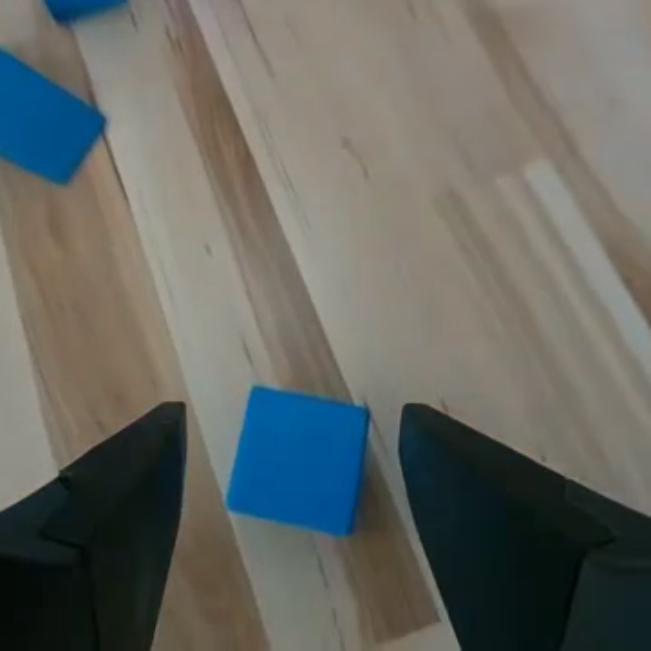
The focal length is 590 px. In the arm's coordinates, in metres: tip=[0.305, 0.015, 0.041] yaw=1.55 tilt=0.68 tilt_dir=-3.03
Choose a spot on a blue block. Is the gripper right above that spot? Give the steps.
Blue block: at (295, 480)
Spot straight below the gripper: (308, 459)
Offset right in the image ≈ -0.004 m
Offset up in the image ≈ -0.005 m
Image right, in the arm's axes = (cos(yaw), sin(yaw)) = (cos(1.55), sin(1.55)) = (0.021, 1.000)
Image up, in the arm's axes = (-sin(yaw), cos(yaw)) = (-1.000, 0.021)
Move = offset right × image right + offset up × image up = -0.004 × (0.021, 1.000) + (-0.005) × (-1.000, 0.021) = (0.005, -0.004) m
Target = tip + move = (0.305, 0.015) + (0.005, -0.004) = (0.310, 0.011) m
Distance to move = √(0.005² + (-0.004)²) = 0.006 m
Lined up (within 0.02 m)? 0.006 < 0.02, so yes
